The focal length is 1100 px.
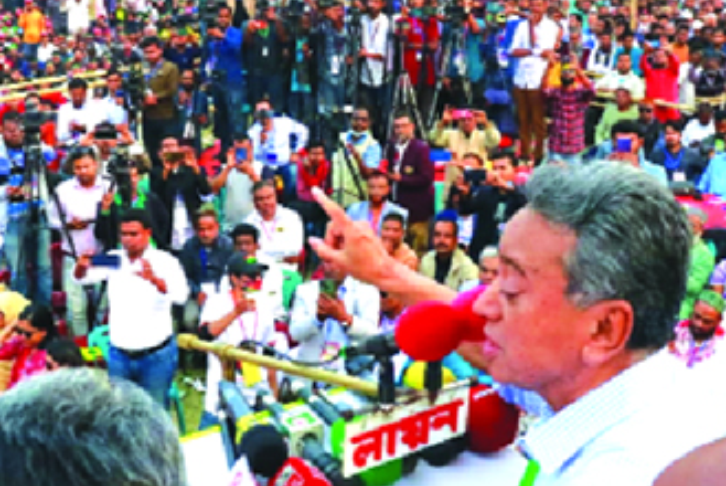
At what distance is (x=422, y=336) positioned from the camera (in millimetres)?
1943

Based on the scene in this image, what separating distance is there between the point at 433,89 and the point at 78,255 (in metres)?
4.37

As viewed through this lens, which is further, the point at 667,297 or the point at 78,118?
the point at 78,118

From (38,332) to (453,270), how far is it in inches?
91.3

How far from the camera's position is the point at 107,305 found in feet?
21.4

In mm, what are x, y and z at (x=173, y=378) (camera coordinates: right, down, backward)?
(-994, 709, -5740)

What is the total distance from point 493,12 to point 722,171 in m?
4.61

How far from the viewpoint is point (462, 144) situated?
898 cm

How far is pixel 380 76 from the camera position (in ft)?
31.9

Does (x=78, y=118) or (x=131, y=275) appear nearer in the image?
(x=131, y=275)

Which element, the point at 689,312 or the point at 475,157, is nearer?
the point at 689,312

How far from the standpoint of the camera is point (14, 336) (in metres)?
5.75

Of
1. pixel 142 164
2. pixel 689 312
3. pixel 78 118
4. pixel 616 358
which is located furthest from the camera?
pixel 78 118

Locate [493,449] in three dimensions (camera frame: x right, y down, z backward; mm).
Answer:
(274, 435, -2351)

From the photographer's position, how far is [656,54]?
10027 mm

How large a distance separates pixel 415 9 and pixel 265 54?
1461mm

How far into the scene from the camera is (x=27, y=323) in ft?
18.3

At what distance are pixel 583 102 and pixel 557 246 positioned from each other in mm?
8047

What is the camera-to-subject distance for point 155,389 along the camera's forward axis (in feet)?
18.1

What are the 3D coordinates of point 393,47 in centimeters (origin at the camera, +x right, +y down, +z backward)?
(27, -172, -965)

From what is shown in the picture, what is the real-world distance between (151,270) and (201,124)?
4721 mm

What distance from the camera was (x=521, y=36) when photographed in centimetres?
985

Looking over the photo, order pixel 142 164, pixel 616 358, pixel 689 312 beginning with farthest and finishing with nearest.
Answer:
pixel 142 164
pixel 689 312
pixel 616 358
